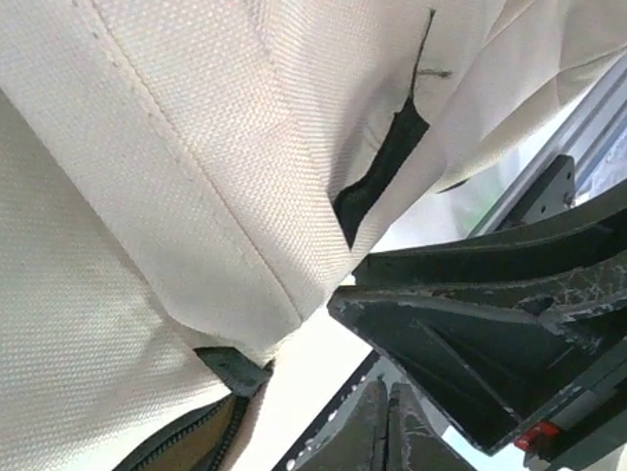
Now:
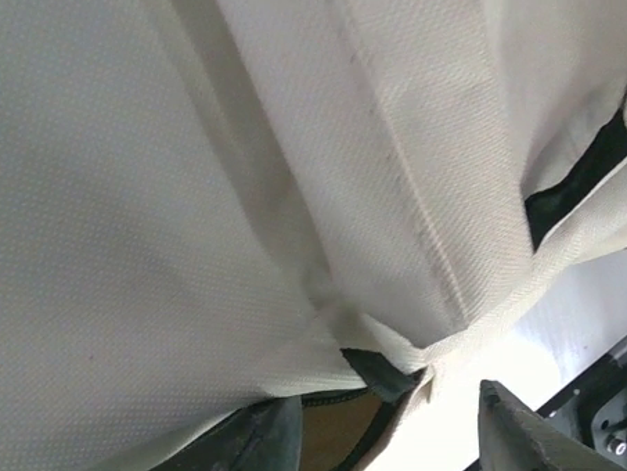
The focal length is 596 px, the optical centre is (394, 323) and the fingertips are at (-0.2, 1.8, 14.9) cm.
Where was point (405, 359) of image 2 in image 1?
[257, 353]
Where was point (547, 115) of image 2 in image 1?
[347, 109]
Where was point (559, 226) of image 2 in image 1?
[370, 212]
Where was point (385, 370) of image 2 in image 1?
[240, 364]
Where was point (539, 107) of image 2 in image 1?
[339, 104]
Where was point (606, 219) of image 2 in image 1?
[411, 187]
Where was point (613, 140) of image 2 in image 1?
[407, 127]
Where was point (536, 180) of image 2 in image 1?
[344, 175]
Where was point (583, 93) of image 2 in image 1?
[377, 82]
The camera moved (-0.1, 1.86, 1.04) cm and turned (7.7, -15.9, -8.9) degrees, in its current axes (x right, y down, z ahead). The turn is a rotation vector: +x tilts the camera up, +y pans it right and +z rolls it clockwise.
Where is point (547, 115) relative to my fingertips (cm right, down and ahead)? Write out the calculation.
Match in image 1: (347, 109)
Lens distortion: small
Corrected for the turn = (347, 109) rotated by (-7.7, 15.9, 8.9) degrees = (540, 200)
Parallax in y = 200 − 115 = 85 px
Pixels from centre = 200 − 323 = -123 px
Depth = (focal length × move down − pixels from centre × move ahead) / parallax = (596 × 1.86 − (-123) × 1.04) / 85 = (1108.56 − (-127.92)) / 85 = 1236.48 / 85 = 14.5 cm
Right of the camera = (x − centre x) × depth / focal length = (547 − 394) × 14.5 / 596 = 3.7 cm
Down from the camera = (y − centre y) × depth / focal length = (115 − 323) × 14.5 / 596 = -5.1 cm
Offset = (right, down, depth) − fingertips = (3.7, -5.1, 14.5) − (-0.2, 1.8, 14.9) = (3.9, -6.9, -0.4) cm
Between the fingers? no
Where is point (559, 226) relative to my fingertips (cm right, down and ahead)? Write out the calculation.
Match in image 1: (370, 212)
Lens distortion: small
Corrected for the turn = (370, 212) rotated by (-7.7, 15.9, 8.9) degrees = (548, 302)
Parallax in y = 302 − 226 = 76 px
Pixels from centre = 302 − 323 = -21 px
Depth = (focal length × move down − pixels from centre × move ahead) / parallax = (596 × 1.86 − (-21) × 1.04) / 76 = (1108.56 − (-21.84)) / 76 = 1130.4 / 76 = 14.9 cm
Right of the camera = (x − centre x) × depth / focal length = (559 − 394) × 14.9 / 596 = 4.1 cm
Down from the camera = (y − centre y) × depth / focal length = (226 − 323) × 14.9 / 596 = -2.4 cm
Offset = (right, down, depth) − fingertips = (4.1, -2.4, 14.9) − (-0.2, 1.8, 14.9) = (4.3, -4.2, 0.0) cm
Between the fingers? no
